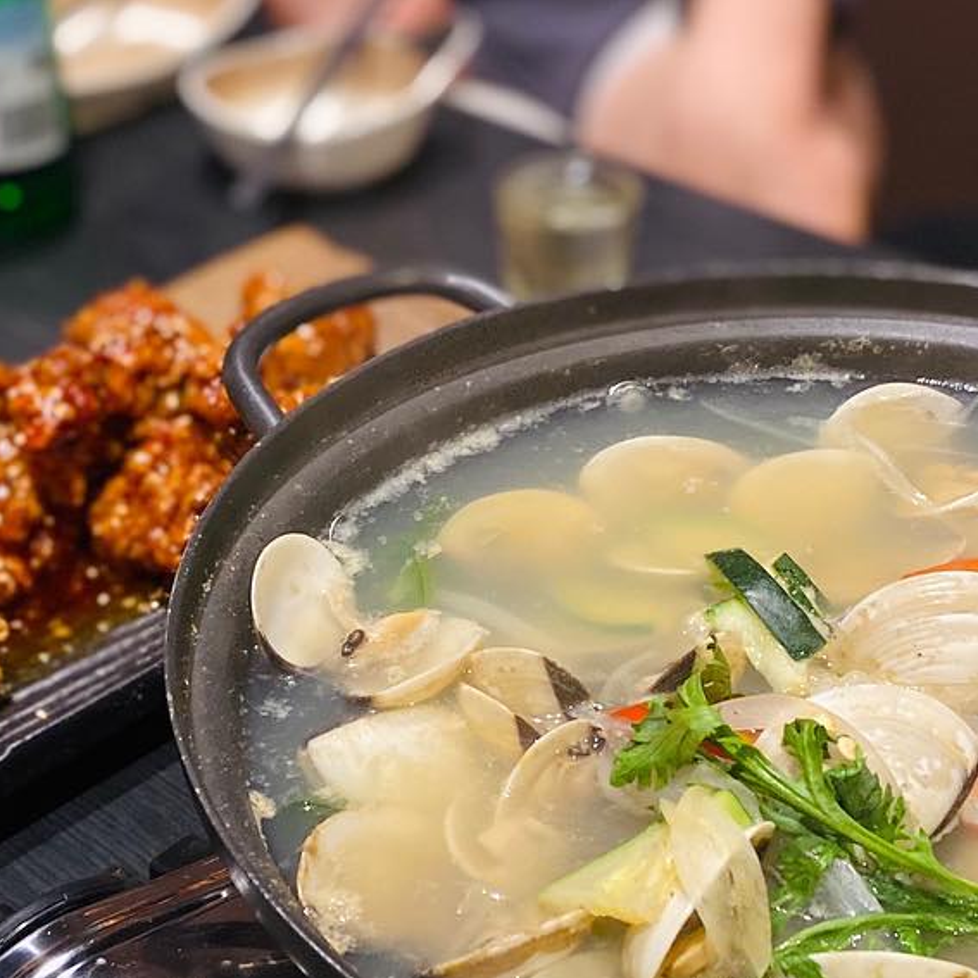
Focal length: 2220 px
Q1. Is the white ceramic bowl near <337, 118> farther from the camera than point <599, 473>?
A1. yes

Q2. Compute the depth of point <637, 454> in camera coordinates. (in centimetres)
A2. roughly 55.1 cm

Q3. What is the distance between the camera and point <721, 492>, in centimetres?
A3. roughly 55.0 cm

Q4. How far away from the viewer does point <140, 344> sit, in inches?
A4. roughly 25.8 in

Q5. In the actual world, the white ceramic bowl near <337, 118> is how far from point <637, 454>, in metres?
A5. roughly 0.367 m

